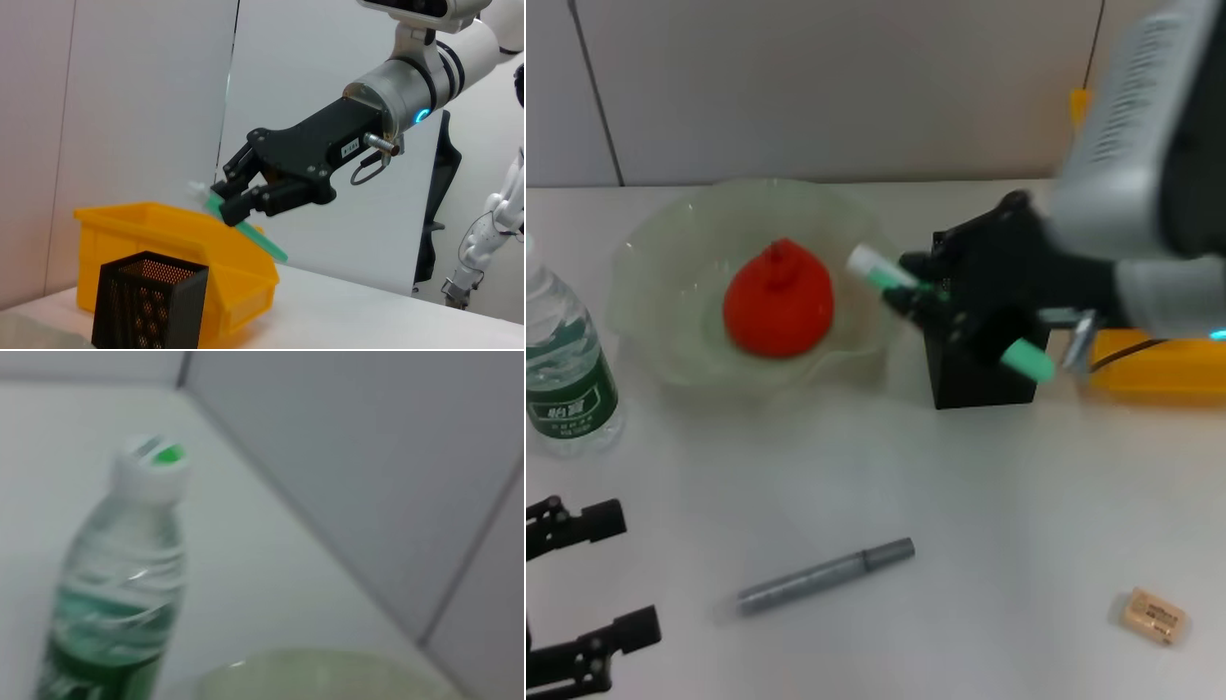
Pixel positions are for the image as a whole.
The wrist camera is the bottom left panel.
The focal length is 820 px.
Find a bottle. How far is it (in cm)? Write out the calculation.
Location: (115, 626)
Opposite edges: (56, 589), (173, 623)
Span in pixels = √((173 − 56)² + (623 − 589)²) = 122 px
True span ≈ 5.7 cm
Distance = focal length × true span ÷ span in pixels = 820 × 5.7 ÷ 122 = 38.3 cm
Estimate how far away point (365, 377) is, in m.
0.615
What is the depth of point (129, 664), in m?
0.384
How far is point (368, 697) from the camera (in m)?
0.465
